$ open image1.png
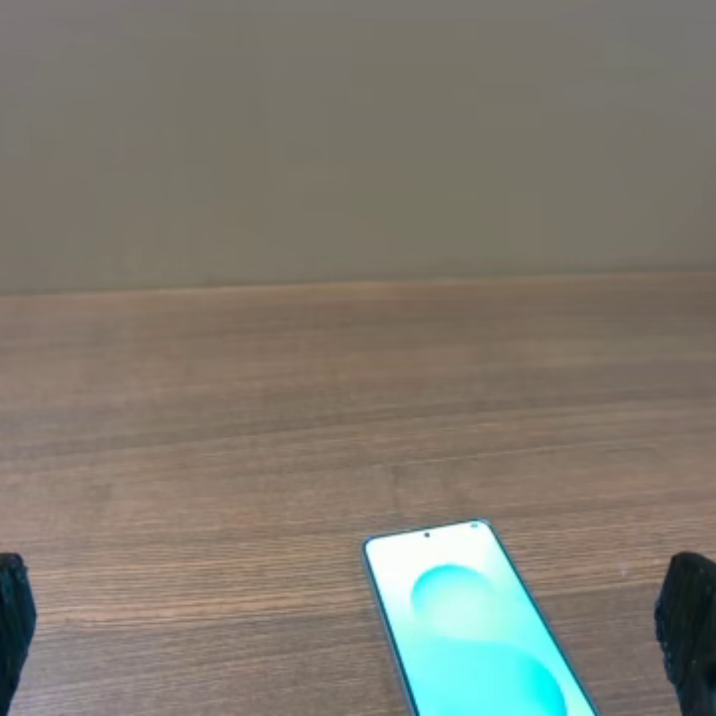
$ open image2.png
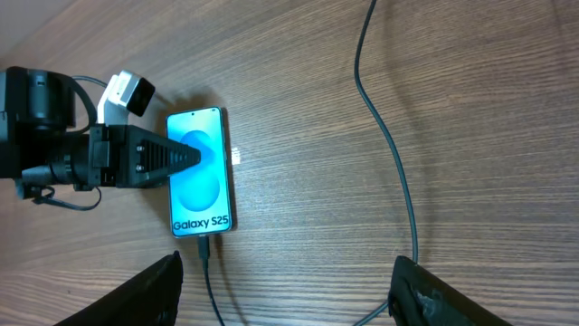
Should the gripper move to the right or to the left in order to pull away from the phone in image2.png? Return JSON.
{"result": "right"}
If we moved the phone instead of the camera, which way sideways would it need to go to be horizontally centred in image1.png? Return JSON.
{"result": "left"}
